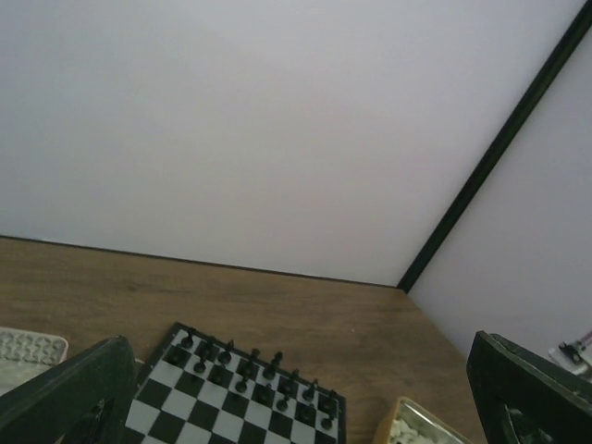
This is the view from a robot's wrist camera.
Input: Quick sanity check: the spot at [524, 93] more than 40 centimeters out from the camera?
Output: Yes.
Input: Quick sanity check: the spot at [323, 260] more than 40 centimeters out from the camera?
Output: Yes.
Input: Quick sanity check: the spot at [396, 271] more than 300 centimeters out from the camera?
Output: No.
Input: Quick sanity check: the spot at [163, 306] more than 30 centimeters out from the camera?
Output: Yes.
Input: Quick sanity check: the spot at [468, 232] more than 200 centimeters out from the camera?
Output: No.
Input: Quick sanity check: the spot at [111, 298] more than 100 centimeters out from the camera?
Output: No.
